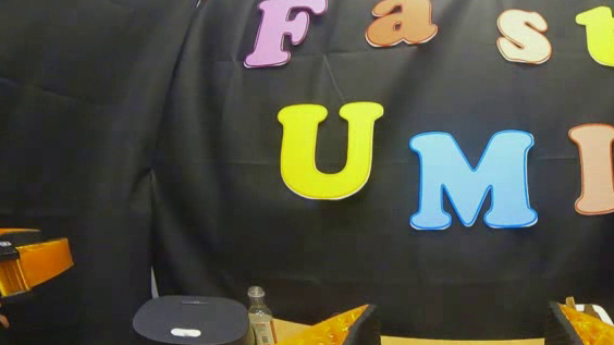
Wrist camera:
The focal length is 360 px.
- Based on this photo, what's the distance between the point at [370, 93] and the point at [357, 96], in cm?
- About 4.2 cm, straight-line.
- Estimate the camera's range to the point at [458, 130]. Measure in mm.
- I'd say 911 mm.
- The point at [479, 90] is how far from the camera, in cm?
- 90.8 cm or so.
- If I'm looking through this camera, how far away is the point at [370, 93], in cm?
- About 102.9 cm.
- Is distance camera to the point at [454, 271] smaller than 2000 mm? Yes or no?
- yes
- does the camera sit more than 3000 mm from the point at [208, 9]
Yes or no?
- no
